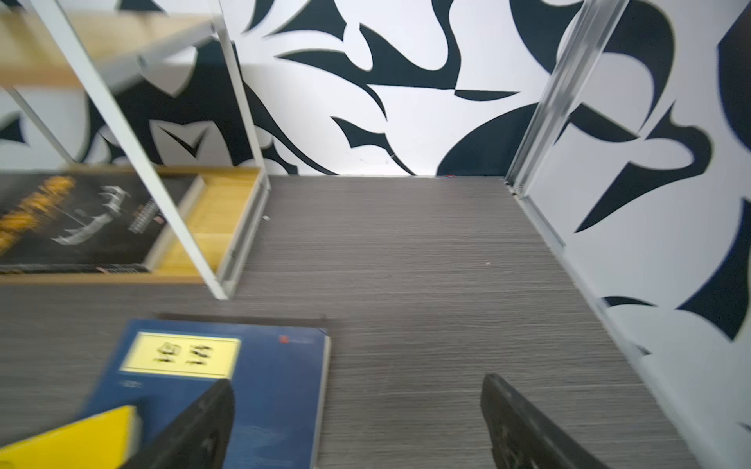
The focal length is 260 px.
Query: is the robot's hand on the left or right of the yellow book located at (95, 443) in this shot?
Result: right
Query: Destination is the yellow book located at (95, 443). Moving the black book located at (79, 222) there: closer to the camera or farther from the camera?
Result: closer
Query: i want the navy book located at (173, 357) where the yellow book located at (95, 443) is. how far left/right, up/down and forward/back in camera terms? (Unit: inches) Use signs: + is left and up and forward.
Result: 0.8, -1.4, -1.9
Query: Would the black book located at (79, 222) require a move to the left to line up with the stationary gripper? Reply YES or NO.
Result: NO
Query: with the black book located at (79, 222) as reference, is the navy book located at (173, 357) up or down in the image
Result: down
